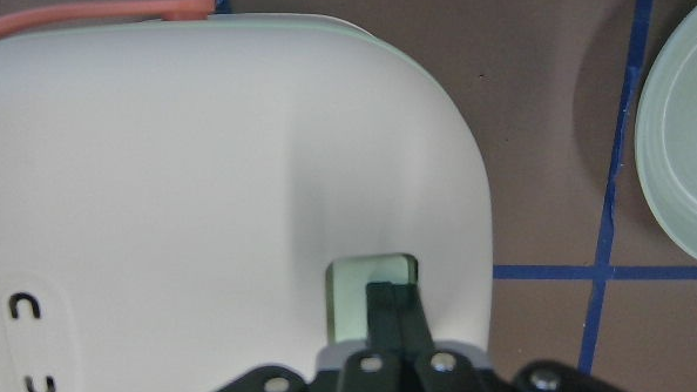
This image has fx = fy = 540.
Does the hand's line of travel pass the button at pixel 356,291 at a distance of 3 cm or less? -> yes
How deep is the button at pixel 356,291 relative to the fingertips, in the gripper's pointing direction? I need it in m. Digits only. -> 0.011
